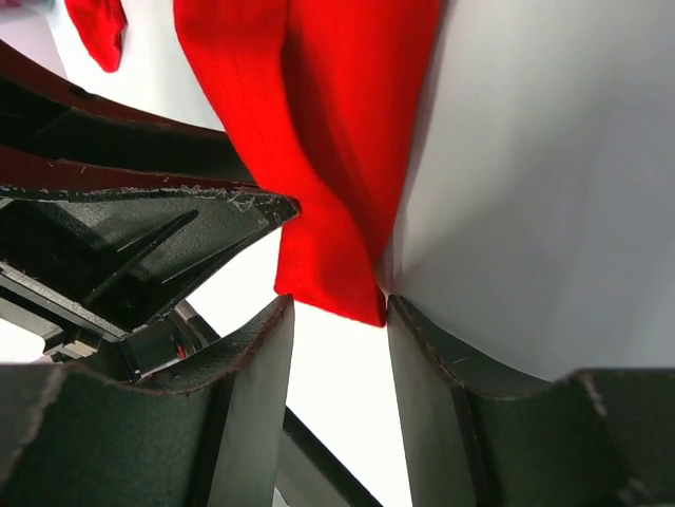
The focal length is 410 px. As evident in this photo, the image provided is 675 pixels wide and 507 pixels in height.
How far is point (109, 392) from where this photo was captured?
4.3cm

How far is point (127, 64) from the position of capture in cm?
34.2

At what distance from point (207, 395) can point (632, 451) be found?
2.27 inches

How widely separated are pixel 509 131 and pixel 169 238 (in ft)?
0.403

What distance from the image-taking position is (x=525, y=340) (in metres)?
0.118

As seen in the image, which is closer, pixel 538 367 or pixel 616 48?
pixel 616 48

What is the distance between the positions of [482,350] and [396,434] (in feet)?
0.265

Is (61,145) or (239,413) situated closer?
(239,413)

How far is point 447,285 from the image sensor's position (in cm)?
13.5

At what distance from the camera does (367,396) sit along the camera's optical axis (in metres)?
0.201

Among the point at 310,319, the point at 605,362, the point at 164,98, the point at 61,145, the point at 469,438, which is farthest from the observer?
the point at 164,98

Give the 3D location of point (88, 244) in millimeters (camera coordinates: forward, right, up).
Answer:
(151, -94, 5)

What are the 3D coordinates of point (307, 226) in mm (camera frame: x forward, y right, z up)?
(162, -14, 12)

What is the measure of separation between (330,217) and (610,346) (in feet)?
0.306

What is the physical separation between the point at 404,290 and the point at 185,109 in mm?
205

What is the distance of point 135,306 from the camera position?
166 mm

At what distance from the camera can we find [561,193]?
95mm

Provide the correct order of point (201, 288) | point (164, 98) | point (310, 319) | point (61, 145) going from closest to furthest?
point (61, 145)
point (310, 319)
point (164, 98)
point (201, 288)

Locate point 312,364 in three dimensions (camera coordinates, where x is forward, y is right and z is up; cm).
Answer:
(24.1, -1.7, -6.3)

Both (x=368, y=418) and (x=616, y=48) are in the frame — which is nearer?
(x=616, y=48)

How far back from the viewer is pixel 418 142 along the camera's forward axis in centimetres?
12.3

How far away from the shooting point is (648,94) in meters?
0.076

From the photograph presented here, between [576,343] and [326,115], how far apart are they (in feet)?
0.316
